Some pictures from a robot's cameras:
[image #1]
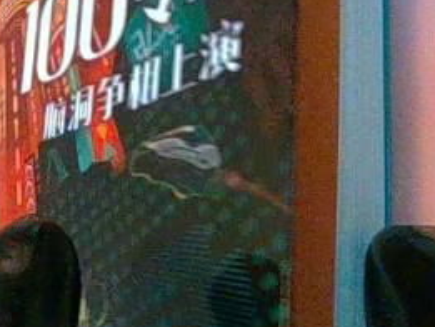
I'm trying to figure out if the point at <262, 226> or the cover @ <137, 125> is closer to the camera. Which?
That's the point at <262, 226>.
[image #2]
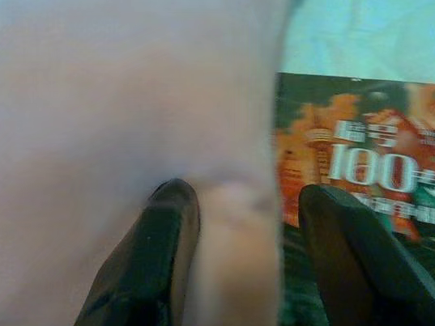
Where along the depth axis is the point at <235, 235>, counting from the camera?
It's roughly 0.109 m from the lens.
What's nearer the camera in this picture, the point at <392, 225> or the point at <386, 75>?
The point at <392, 225> is nearer.
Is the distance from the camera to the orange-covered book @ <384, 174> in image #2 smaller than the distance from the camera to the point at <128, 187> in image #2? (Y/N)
N
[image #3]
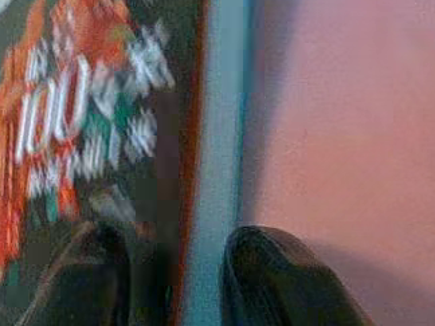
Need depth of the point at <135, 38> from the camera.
It's about 0.145 m away.
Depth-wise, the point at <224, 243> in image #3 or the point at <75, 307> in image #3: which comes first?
It looks like the point at <75, 307> in image #3 is nearer.
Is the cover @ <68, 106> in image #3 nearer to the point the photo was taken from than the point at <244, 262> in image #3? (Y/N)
N
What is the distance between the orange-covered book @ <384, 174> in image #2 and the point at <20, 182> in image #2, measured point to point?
Roughly 0.165 m.
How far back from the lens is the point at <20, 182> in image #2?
It's about 0.088 m away.
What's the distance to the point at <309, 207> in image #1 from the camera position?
Close to 0.104 m.
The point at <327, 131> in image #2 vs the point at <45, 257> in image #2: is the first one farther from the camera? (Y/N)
Y
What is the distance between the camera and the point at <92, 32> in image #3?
0.163 m, roughly.
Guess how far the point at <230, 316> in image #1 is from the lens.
That's 0.106 m.
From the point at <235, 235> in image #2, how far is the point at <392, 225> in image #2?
Straight line: 0.093 m.
